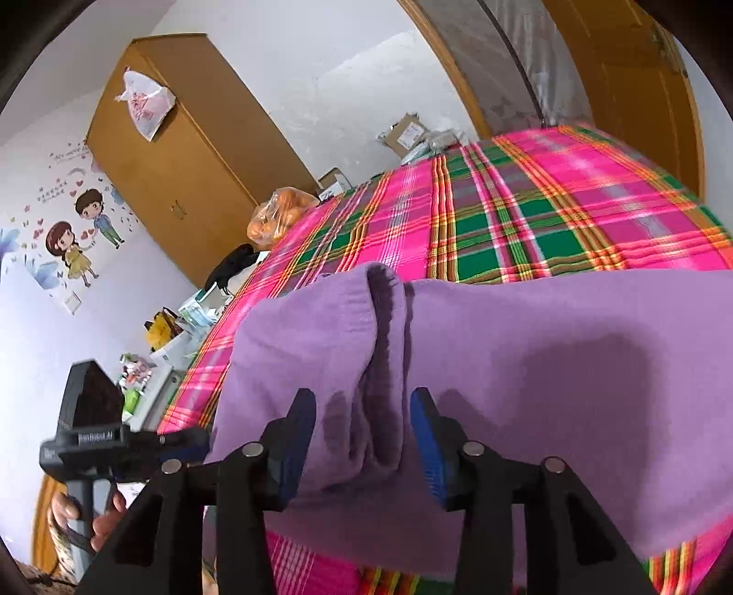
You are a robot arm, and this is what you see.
Is it the case that pixel x=418, y=491 is closer to the camera than pixel x=131, y=294?
Yes.

Which is nearer to the camera, would you say: pixel x=558, y=377 or pixel x=226, y=147? Tell me briefly.
Pixel x=558, y=377 is nearer the lens.

pixel x=434, y=175 vs pixel x=490, y=178, which is further away
Tell me briefly.
It's pixel x=434, y=175.

How much distance separates the camera from pixel x=339, y=158 in cm? Tell me briefly.
That's 136.5 cm.

